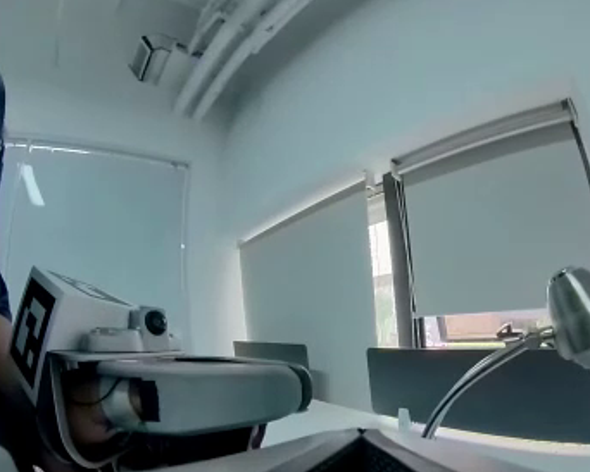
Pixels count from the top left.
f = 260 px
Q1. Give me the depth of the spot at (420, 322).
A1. About 95 centimeters

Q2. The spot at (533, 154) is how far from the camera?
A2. About 66 centimeters

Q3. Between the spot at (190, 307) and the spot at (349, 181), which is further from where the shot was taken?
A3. The spot at (190, 307)

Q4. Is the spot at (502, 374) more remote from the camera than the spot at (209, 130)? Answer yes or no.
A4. No

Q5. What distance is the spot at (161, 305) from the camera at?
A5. About 177 centimeters

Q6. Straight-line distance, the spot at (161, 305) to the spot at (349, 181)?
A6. About 148 centimeters

